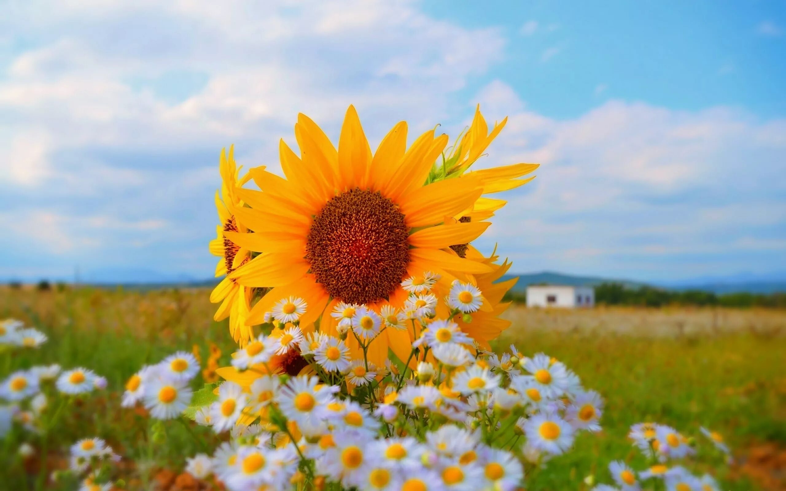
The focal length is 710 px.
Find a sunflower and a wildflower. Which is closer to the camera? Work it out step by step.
Sunflower: pixel (364, 222), depth ≈ 41.9 cm
Wildflower: pixel (549, 433), depth ≈ 27.9 cm
Comparison: 27.9 < 41.9
Answer: wildflower
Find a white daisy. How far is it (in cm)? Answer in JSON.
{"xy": [443, 334], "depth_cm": 32.4}
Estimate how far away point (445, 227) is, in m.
0.406
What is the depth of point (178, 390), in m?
0.281
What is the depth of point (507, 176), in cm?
44.6
